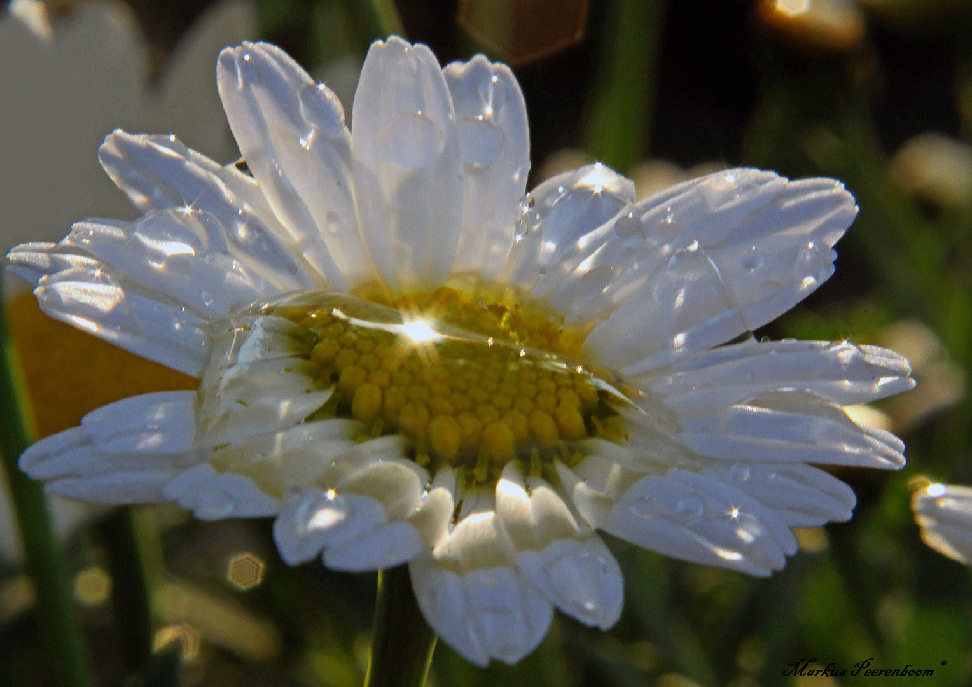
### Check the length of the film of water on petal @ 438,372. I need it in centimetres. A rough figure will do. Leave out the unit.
1

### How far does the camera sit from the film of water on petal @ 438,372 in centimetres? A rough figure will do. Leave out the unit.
4

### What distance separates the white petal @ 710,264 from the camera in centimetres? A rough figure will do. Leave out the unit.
4

